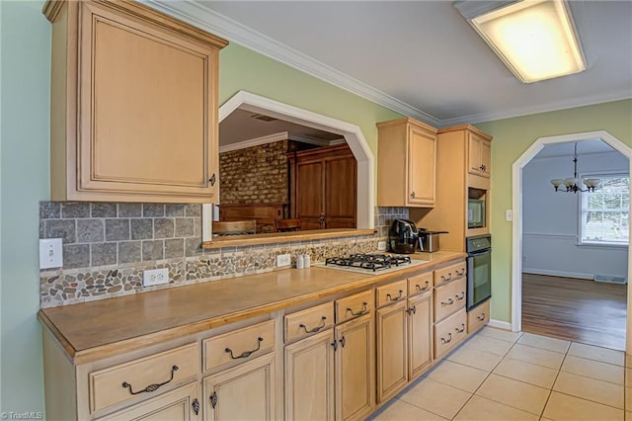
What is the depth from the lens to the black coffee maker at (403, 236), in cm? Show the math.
Edge pixels: (403, 218), (403, 253)
Real size across the line of sight ≈ 33.7 cm
Size in pixels = 253 - 218 = 35 px
Focal length ≈ 360 px
Depth = focal length * real size / size in pixels = 360 * 33.7 / 35 = 346.6 cm
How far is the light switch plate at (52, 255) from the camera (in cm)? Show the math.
Edge pixels: (50, 238), (50, 269)
Real size across the line of sight ≈ 13.3 cm
Size in pixels = 269 - 238 = 31 px
Depth = focal length * real size / size in pixels = 360 * 13.3 / 31 = 154.5 cm
